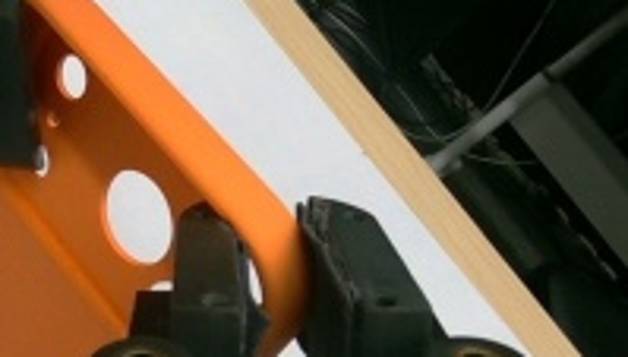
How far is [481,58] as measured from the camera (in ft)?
6.18

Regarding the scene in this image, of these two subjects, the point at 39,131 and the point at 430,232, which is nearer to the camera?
the point at 39,131

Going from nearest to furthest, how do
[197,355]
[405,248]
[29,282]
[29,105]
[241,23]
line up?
[197,355] → [29,105] → [29,282] → [405,248] → [241,23]

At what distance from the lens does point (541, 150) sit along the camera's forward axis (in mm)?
1722

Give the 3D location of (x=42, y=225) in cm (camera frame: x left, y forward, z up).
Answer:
(5.0, 12.1, -0.9)

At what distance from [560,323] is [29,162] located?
0.95m

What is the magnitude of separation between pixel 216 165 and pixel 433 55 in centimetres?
190.9

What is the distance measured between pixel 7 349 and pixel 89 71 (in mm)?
74

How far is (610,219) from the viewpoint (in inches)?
66.56

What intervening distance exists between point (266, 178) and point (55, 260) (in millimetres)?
258

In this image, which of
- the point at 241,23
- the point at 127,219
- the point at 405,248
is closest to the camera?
the point at 127,219

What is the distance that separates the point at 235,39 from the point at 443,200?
20.1cm

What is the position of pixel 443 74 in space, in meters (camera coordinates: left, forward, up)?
(-0.350, 2.001, 0.288)

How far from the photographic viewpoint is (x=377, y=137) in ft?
1.70

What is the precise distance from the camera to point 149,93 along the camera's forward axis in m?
0.09

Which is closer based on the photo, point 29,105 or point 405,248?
point 29,105

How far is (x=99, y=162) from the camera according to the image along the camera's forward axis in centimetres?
10.8

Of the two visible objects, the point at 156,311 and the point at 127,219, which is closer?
the point at 156,311

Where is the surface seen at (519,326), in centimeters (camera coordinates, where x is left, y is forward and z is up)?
(-13.6, 48.3, -10.1)

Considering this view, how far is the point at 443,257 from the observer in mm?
441

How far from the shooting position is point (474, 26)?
1872 millimetres

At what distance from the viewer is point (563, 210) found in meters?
1.98
